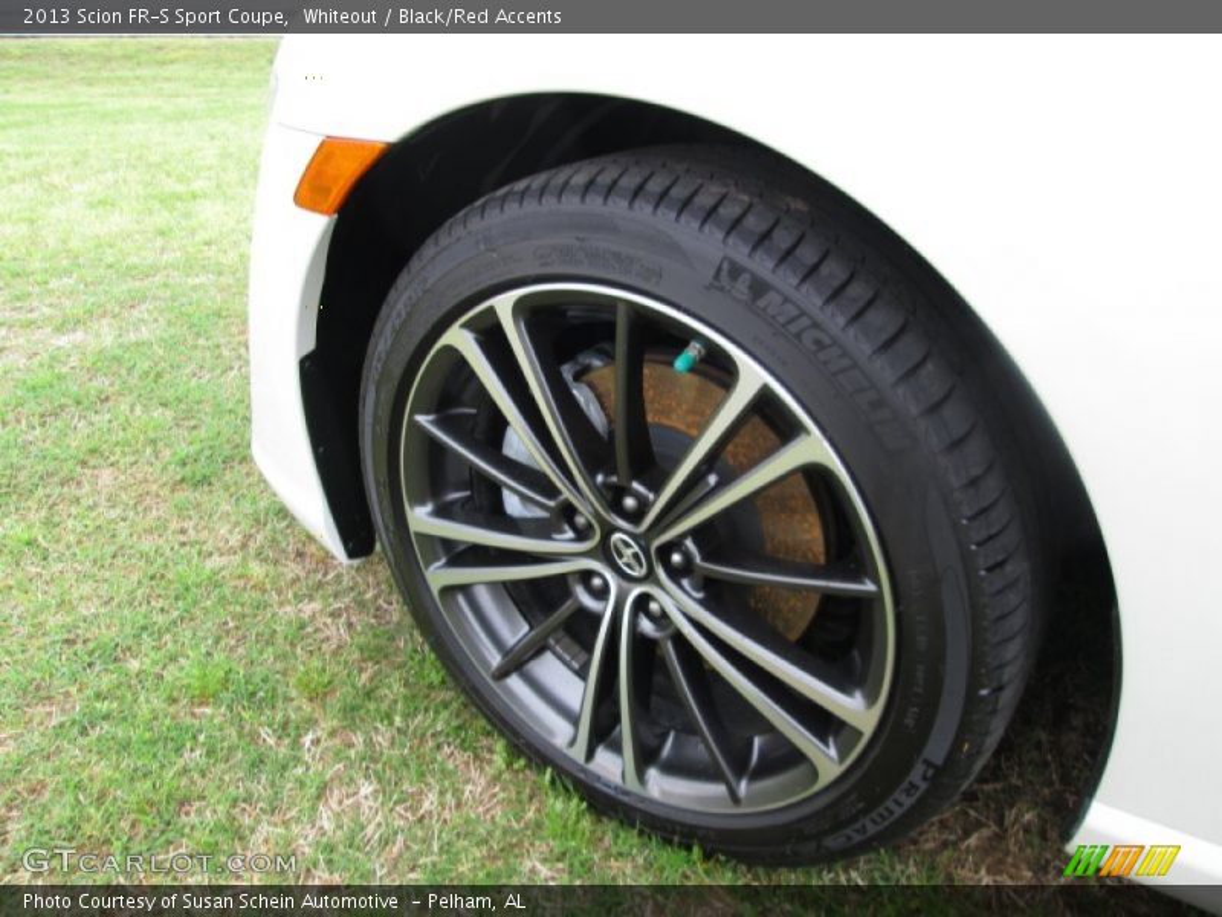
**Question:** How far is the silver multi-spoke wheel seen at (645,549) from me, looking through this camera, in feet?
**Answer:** roughly 4.0 feet

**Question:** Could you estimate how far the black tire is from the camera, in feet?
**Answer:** roughly 3.5 feet

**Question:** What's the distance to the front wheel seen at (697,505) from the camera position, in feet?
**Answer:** roughly 3.8 feet

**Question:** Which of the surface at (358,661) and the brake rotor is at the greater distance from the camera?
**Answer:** the surface at (358,661)

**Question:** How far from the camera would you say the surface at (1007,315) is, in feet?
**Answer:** roughly 3.3 feet

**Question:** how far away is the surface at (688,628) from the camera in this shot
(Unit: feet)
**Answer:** roughly 4.0 feet

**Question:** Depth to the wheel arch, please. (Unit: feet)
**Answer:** roughly 4.3 feet

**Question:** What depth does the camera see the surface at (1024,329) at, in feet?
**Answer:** roughly 3.2 feet

